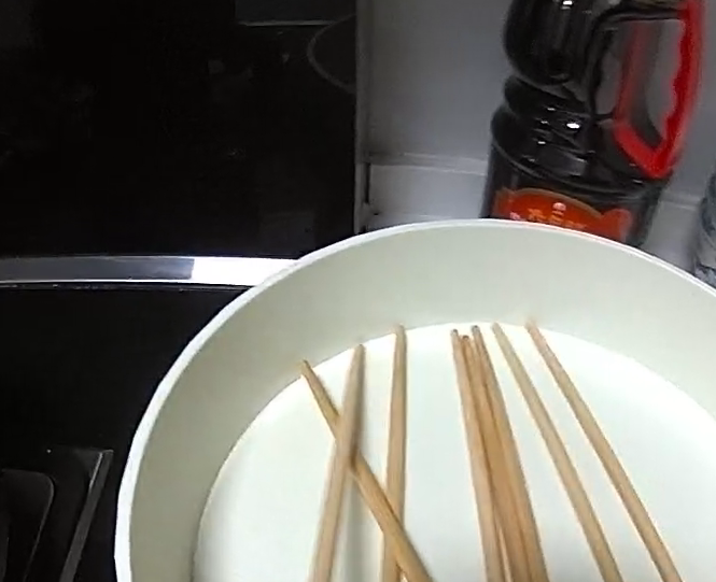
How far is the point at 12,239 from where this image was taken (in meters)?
0.401

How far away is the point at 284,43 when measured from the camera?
0.311m

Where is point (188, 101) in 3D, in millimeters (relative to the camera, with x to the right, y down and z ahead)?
(-87, -103, 334)

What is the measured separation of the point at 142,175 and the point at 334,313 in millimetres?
152

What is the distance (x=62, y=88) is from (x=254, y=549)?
265mm

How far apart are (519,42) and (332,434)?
0.666 feet

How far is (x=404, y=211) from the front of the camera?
0.437 meters

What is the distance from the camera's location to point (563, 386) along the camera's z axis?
30.2cm

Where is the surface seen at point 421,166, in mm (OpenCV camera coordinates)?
(42, -85, 438)

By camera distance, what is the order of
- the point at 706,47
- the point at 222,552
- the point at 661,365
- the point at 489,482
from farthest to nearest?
1. the point at 706,47
2. the point at 661,365
3. the point at 489,482
4. the point at 222,552

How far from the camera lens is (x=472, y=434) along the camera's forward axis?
0.910 ft

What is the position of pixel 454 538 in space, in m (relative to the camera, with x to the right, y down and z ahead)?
(0.039, 0.096, 0.244)

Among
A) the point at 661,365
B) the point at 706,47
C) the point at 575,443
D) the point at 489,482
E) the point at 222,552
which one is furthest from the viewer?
the point at 706,47

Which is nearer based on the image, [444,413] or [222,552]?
[222,552]

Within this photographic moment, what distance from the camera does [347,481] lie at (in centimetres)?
26.3

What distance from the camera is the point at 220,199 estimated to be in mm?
373

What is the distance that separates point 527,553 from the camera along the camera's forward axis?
9.25 inches

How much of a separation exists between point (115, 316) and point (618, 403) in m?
0.282

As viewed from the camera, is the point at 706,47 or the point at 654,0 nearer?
the point at 654,0

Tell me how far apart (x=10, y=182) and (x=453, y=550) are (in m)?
0.334

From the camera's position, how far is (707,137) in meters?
0.394

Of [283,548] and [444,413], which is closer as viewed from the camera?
[283,548]

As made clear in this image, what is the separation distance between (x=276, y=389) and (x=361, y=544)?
0.083m
